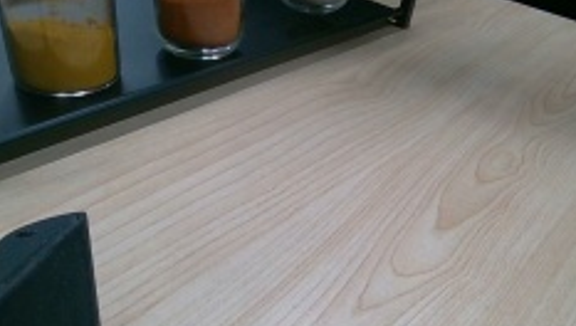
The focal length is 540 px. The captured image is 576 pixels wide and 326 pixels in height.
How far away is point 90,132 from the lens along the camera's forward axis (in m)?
0.301

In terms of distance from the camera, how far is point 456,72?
0.457 meters

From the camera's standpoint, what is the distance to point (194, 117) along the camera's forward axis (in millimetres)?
332

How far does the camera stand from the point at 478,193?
303 millimetres

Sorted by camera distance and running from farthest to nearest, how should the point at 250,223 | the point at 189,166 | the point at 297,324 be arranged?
the point at 189,166 > the point at 250,223 > the point at 297,324

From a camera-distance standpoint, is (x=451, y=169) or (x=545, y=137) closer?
(x=451, y=169)

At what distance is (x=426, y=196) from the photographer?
294 millimetres

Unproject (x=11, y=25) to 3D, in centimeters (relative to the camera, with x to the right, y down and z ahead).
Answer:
(-14.9, -7.4, 29.3)

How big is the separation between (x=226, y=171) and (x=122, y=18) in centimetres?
20.5

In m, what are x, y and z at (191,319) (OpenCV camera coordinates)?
(-0.036, 0.059, 0.198)

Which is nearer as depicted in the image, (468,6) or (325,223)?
(325,223)

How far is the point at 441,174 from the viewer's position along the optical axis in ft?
1.038

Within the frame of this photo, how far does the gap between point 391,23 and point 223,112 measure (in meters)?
0.259

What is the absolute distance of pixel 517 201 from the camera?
0.302 meters

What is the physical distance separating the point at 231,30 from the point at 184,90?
0.064m

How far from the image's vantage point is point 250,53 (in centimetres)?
40.1

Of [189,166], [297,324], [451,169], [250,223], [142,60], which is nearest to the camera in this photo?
[297,324]

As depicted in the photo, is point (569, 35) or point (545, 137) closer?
point (545, 137)

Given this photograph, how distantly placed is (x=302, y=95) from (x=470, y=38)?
0.239m

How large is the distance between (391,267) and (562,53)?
399 millimetres

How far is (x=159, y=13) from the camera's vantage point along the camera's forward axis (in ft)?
1.227

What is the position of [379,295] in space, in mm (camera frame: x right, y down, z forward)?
(39, 56, 224)
